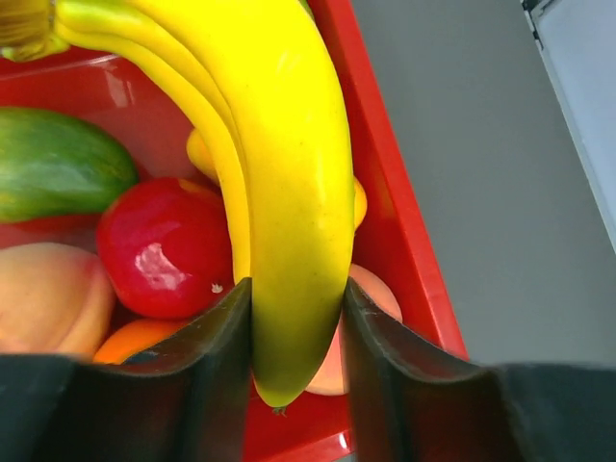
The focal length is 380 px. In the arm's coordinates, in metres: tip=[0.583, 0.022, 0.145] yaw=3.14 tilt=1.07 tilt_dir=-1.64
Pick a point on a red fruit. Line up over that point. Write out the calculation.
Red fruit: pixel (164, 245)
Spot straight below the gripper: (298, 285)
Offset right in the picture ≈ -0.061 m
Offset up in the picture ≈ 0.020 m
Picture right, in the arm's axes = (cos(yaw), sin(yaw)) = (cos(3.14), sin(3.14)) = (-1.000, 0.002)
Picture up, in the arm's axes = (-sin(yaw), cos(yaw)) = (-0.002, -1.000)
Move = offset right × picture right + offset up × picture up = -0.061 × (-1.000, 0.002) + 0.020 × (-0.002, -1.000) = (0.061, -0.020) m
Goal = tip + move = (0.583, 0.022) + (0.061, -0.020) = (0.644, 0.002) m
Length of the move = √(0.061² + (-0.020)²) = 0.064 m
Lined up to begin with (within 0.02 m)? 0.064 ≥ 0.02, so no
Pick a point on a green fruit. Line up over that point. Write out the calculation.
Green fruit: pixel (58, 164)
Spot straight below the gripper: (298, 285)
Offset right in the picture ≈ -0.122 m
Offset up in the picture ≈ 0.064 m
Picture right, in the arm's axes = (cos(yaw), sin(yaw)) = (cos(3.14), sin(3.14)) = (-1.000, 0.002)
Picture up, in the arm's axes = (-sin(yaw), cos(yaw)) = (-0.002, -1.000)
Move = offset right × picture right + offset up × picture up = -0.122 × (-1.000, 0.002) + 0.064 × (-0.002, -1.000) = (0.122, -0.064) m
Goal = tip + move = (0.583, 0.022) + (0.122, -0.064) = (0.705, -0.042) m
Length of the move = √(0.122² + (-0.064)²) = 0.138 m
Lined up to begin with (within 0.02 m)? 0.138 ≥ 0.02, so no
